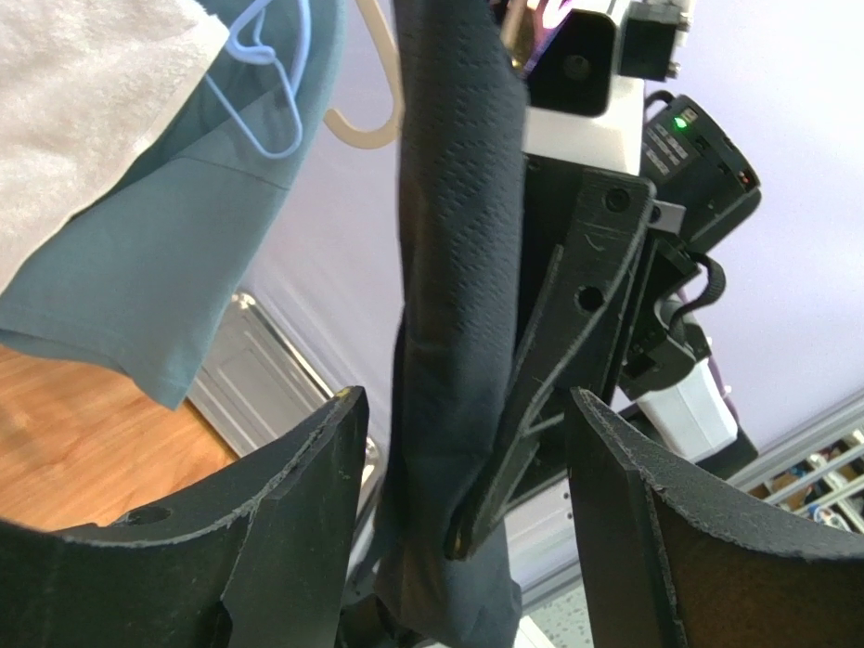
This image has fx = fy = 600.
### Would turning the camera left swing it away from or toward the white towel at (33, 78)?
toward

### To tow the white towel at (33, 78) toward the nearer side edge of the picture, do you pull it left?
yes

